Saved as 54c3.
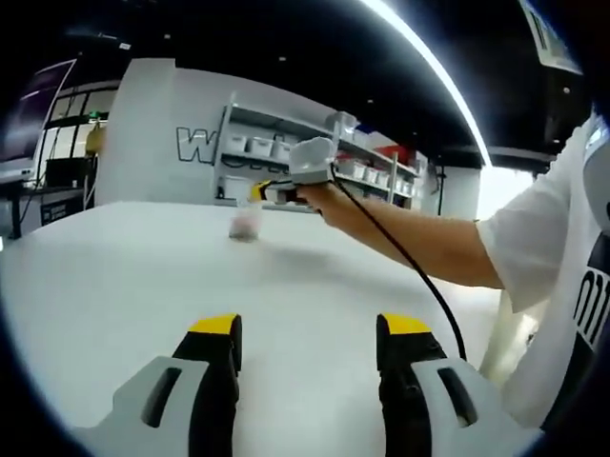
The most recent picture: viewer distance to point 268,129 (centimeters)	278
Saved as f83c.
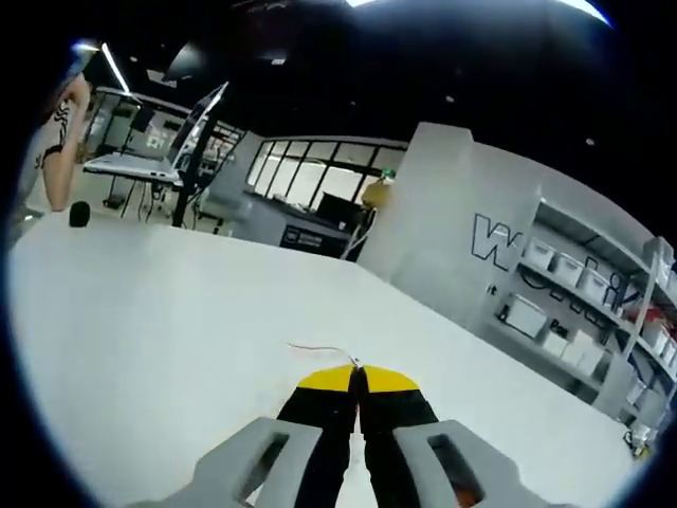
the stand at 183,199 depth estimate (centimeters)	52
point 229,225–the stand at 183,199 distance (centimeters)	232
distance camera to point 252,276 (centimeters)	43
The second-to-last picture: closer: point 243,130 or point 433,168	point 243,130
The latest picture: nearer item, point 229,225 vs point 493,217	point 493,217
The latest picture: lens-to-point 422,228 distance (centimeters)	249
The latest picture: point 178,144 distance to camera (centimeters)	38
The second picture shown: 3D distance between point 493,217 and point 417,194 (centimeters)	95
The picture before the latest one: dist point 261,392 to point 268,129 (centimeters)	318
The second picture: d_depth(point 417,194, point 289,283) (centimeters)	205
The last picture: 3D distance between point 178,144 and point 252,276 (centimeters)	40
